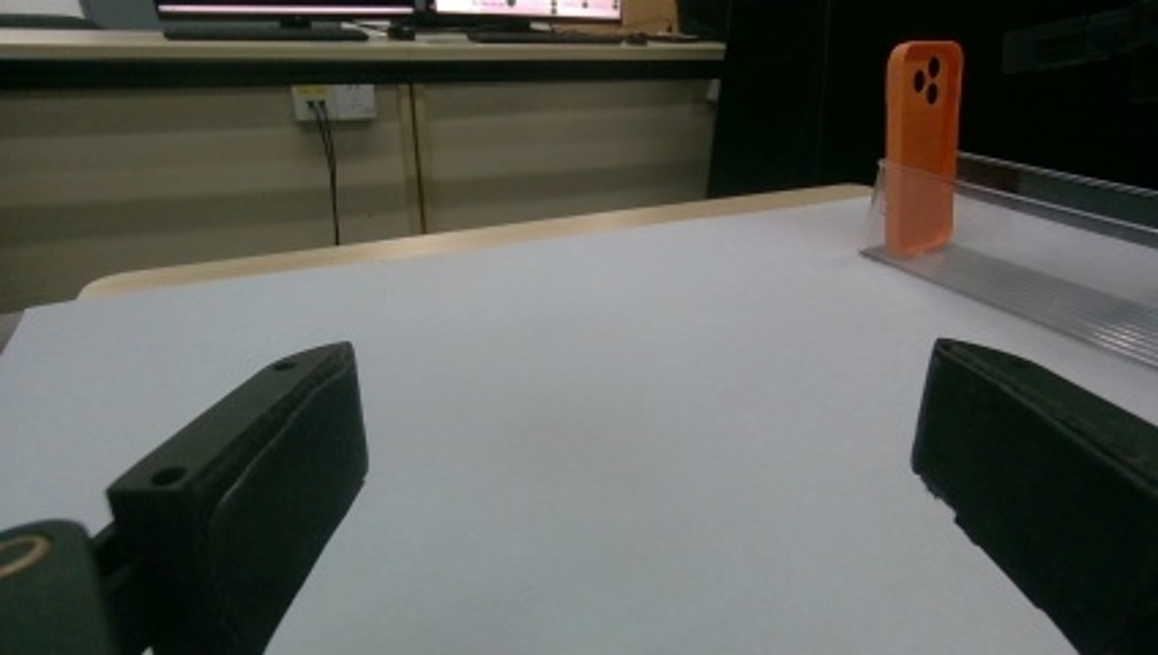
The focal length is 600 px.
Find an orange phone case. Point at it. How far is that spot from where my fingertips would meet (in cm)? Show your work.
Where the fingertips would meet: pixel (630, 367), depth ≈ 11.4 cm
Orange phone case: pixel (921, 96), depth ≈ 43.9 cm
Forward = object depth − fingertip depth = 43.9 − 11.4 = 32.5 cm
Right of the fingertips ≈ 24.5 cm
Down from the fingertips ≈ -18.0 cm
Total distance = √(forward² + right² + down²) = √(32.5² + 24.5² + (-18.0)²) = 44.5 cm
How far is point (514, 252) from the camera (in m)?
0.445
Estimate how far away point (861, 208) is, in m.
0.579
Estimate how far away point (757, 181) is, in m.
1.497
